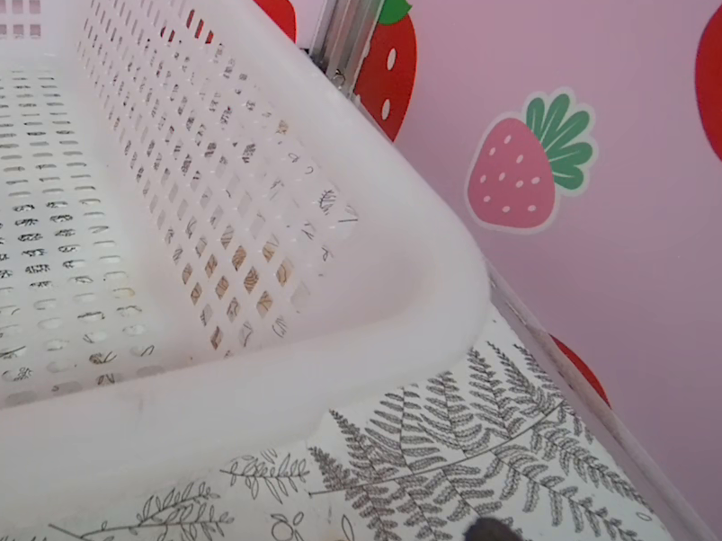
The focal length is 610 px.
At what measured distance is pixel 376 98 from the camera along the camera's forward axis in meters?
0.515

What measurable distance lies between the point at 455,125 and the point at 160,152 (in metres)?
0.244

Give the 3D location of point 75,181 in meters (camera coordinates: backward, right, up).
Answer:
(-0.270, -0.138, 0.040)

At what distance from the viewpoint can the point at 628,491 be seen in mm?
275

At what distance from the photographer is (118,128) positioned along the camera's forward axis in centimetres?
27.9

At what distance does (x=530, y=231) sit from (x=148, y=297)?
24.1 centimetres

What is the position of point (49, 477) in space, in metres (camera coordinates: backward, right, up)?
(-0.083, -0.046, -0.029)

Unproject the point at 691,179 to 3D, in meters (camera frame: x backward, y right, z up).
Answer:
(-0.319, 0.135, 0.040)

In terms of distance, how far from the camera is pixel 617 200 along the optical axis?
34.9 centimetres

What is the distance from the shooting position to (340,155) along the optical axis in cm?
17.1

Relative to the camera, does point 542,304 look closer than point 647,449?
No

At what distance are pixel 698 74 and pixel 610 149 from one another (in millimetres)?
49

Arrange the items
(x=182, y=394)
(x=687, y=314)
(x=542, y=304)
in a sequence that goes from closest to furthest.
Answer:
1. (x=182, y=394)
2. (x=687, y=314)
3. (x=542, y=304)

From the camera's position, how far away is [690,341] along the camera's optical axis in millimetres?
327

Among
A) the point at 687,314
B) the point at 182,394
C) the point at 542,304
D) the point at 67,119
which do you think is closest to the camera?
the point at 182,394

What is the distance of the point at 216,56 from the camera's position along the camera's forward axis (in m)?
0.217

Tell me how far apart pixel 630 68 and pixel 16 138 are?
0.303m

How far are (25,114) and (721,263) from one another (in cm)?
33.1

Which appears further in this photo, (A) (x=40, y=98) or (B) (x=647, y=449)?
(B) (x=647, y=449)

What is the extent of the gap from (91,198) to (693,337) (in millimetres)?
275

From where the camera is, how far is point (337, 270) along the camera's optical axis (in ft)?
0.543

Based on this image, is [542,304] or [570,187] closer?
[570,187]

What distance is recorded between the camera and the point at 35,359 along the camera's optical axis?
0.654 ft
